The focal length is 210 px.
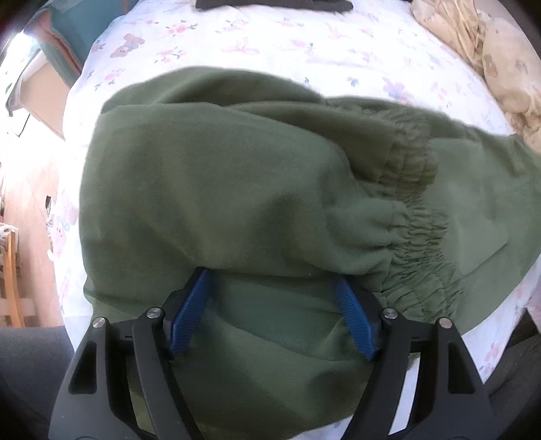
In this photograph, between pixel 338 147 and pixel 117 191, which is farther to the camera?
pixel 338 147

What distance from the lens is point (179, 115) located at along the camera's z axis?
3.29 inches

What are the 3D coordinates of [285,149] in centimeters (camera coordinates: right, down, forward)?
(0.6, -3.1, 9.0)

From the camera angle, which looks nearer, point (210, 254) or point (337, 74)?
point (210, 254)

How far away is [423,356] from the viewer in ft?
0.177

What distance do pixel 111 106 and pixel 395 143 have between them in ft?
0.626

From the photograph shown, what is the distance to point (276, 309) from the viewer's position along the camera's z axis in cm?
10.3

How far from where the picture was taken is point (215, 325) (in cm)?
9.3

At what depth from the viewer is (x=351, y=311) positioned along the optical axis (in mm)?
81

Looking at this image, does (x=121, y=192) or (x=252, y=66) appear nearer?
(x=121, y=192)

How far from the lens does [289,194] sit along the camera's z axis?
0.283 ft

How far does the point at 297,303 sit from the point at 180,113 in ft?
0.375

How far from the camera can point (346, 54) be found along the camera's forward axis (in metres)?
0.214

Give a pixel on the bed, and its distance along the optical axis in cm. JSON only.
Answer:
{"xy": [270, 44], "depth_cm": 20.7}

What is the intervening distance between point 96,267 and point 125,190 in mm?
55

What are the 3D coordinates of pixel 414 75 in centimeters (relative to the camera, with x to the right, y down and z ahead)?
(22.7, -22.6, 21.4)

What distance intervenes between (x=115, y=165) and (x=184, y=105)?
0.152 ft

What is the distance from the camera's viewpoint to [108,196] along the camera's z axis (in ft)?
0.274
